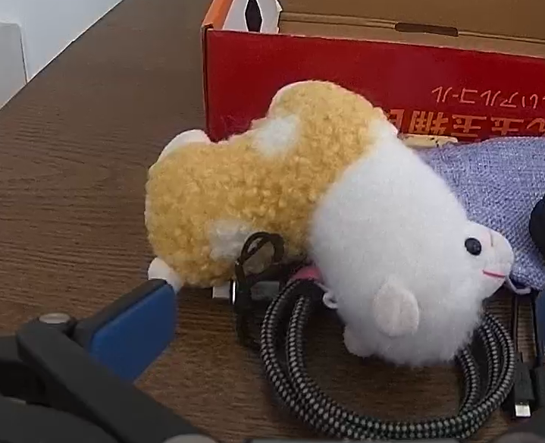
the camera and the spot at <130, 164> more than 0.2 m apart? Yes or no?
yes
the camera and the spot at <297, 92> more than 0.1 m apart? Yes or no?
yes
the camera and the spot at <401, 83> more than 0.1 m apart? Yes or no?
yes
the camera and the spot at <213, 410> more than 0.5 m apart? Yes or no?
no
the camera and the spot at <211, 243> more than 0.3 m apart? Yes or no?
no
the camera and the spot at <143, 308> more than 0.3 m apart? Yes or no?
no
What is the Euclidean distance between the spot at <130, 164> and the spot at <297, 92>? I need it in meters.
Best guess: 0.127 m.
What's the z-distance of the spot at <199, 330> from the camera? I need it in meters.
The spot at <199, 330> sits about 0.217 m away.
